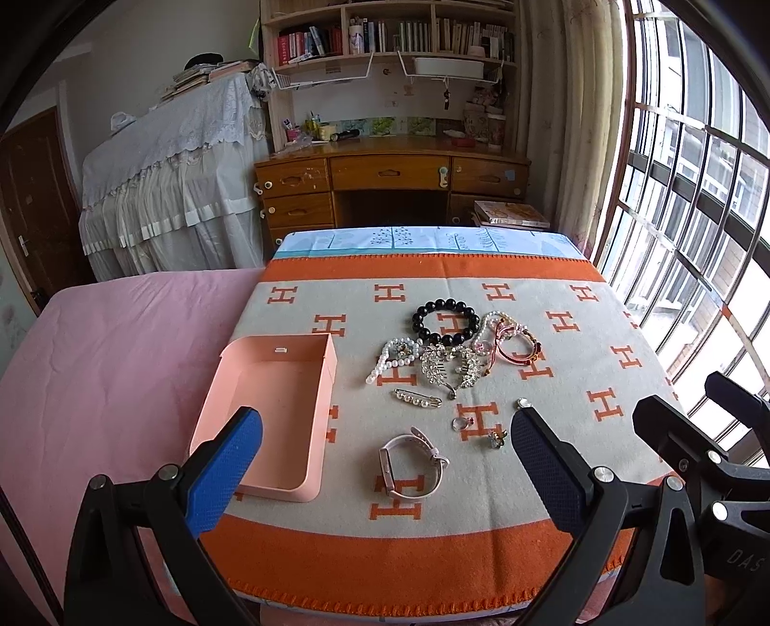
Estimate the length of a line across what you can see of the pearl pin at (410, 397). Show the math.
Physical span ≈ 5.4 cm
Edges: (392, 393), (441, 405)
Span in pixels = √((441 − 392)² + (405 − 393)²) = 50 px
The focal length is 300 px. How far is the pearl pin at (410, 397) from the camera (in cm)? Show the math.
Depth = focal length × physical span ÷ span in pixels = 300 × 5.4 ÷ 50 = 32.4 cm
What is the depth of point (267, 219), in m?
1.261
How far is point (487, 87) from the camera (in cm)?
107.6
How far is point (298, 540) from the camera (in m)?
0.207
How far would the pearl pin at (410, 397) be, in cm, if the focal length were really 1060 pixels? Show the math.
Depth = focal length × physical span ÷ span in pixels = 1060 × 5.4 ÷ 50 = 114.5 cm
